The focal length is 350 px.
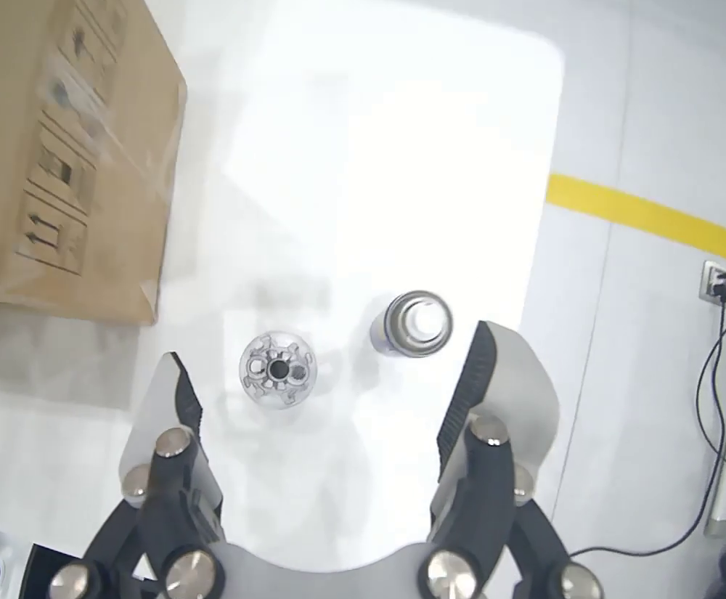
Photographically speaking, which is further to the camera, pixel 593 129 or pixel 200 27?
pixel 593 129

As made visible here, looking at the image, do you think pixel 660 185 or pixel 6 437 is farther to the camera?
pixel 660 185

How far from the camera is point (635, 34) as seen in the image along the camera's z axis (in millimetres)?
1229

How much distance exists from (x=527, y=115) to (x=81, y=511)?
22.84 inches

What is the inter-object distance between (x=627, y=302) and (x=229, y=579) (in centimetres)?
125.0

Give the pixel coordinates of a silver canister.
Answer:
(412, 322)

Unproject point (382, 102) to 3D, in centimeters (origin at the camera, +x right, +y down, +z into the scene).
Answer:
(1.9, -19.1, 36.1)

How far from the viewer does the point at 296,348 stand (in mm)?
271

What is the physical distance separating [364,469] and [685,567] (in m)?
1.20

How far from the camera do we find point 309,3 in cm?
37.2

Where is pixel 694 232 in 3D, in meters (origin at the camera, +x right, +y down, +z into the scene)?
(1.020, -0.202, 1.104)

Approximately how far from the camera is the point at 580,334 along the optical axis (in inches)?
39.33

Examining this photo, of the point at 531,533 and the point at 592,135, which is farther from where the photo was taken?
the point at 592,135

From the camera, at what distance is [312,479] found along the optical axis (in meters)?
0.30

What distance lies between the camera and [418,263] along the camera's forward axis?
0.34 metres

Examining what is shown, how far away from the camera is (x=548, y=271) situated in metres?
1.03

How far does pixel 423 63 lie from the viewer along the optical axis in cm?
37.1

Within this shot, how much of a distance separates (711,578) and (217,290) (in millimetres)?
1463
